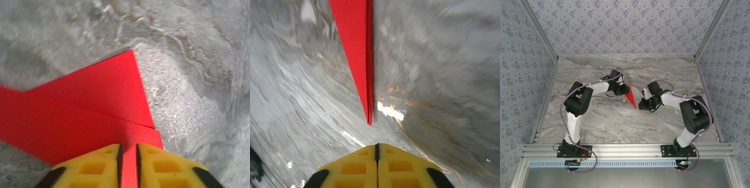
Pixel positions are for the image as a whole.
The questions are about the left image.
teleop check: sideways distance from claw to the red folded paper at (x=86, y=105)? 2.2 centimeters to the left
